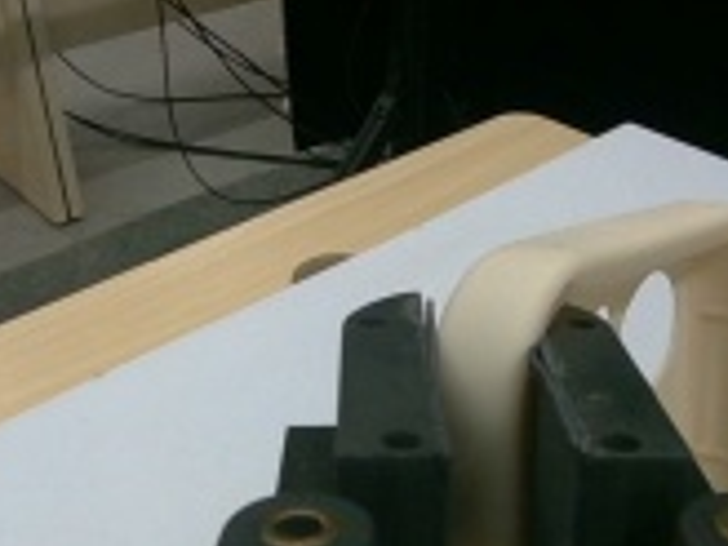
Determine the distance from the spot at pixel (x=494, y=397) to the spot at pixel (x=135, y=335). I need it in mm. No need to be exact. Leave out the unit. 430
For the log: distance between the spot at pixel (x=224, y=104) and the spot at pixel (x=388, y=268) (mm)? No need to be exact. Leave out the unit. 1794
Please give distance of the spot at pixel (x=712, y=423) from the spot at pixel (x=104, y=494). I need it in mm. No need to be exact. Leave out the unit. 265
The spot at pixel (x=388, y=268) is further than the spot at pixel (x=712, y=423) by how much (mm)? No need to be exact. Leave out the unit. 326
the spot at pixel (x=104, y=494) further than 600 millimetres from cam nope
Depth to the spot at pixel (x=224, y=104), please. I need it in mm. No need to be exact. Leave out the unit. 2236
